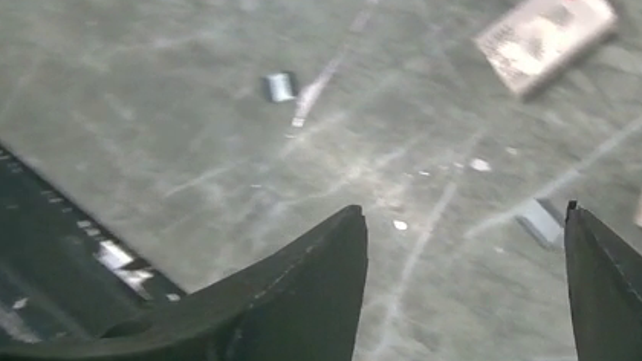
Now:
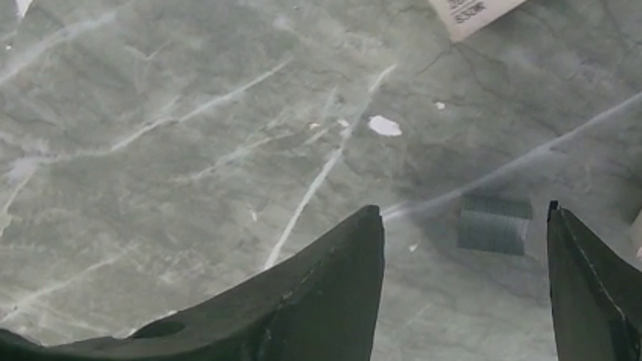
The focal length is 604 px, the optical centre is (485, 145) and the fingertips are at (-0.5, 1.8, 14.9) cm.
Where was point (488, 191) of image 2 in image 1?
[542, 203]
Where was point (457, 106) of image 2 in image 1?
[521, 149]
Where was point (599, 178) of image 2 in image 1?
[610, 188]
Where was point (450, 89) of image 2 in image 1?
[516, 139]
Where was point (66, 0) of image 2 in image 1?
[322, 110]
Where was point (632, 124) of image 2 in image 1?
[624, 151]
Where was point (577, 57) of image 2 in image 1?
[584, 113]
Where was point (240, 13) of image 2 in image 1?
[406, 106]
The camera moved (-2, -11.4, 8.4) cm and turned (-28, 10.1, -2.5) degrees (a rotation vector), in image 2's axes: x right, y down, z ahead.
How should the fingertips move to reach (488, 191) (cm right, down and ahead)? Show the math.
Same point in image 1: (542, 203)
Lens distortion: small
With the camera's turn undone = (542, 203) rotated by (28, -10.1, 2.5) degrees = (437, -106)
Shift in y = -106 - 191 = -297 px
Pixels from centre = -106 - 145 = -251 px
Depth = (focal length · move down - pixels from centre · move ahead) / shift = (604 · (-11.4) - (-251) · 8.4) / (-297) = (-6885.6 - (-2108.4)) / (-297) = -4777.2 / (-297) = 16.1 cm
Right of the camera = (x - centre x) · depth / focal length = (488 - 485) · 16.1 / 604 = 0.1 cm
Down from the camera = (y - centre y) · depth / focal length = (191 - 145) · 16.1 / 604 = 1.2 cm
From the fingertips = (right, down, depth) - fingertips = (0.1, 1.2, 16.1) - (-0.5, 1.8, 14.9) = (0.6, -0.6, 1.2) cm
Would closing now pinch that exact spot? maybe
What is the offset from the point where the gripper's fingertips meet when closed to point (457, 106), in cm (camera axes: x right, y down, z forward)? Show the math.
Same point in image 1: (521, 149)
Lens distortion: small
With the camera's turn undone = (521, 149) rotated by (28, -10.1, 2.5) degrees = (417, -173)
Shift in y = -173 - 106 = -279 px
Pixels from centre = -173 - 145 = -318 px
Depth = (focal length · move down - pixels from centre · move ahead) / shift = (604 · (-11.4) - (-318) · 8.4) / (-279) = (-6885.6 - (-2671.2)) / (-279) = -4214.4 / (-279) = 15.1 cm
Right of the camera = (x - centre x) · depth / focal length = (457 - 485) · 15.1 / 604 = -0.7 cm
Down from the camera = (y - centre y) · depth / focal length = (106 - 145) · 15.1 / 604 = -1.0 cm
From the fingertips = (right, down, depth) - fingertips = (-0.7, -1.0, 15.1) - (-0.5, 1.8, 14.9) = (-0.2, -2.8, 0.2) cm
Would closing now pinch that exact spot? no
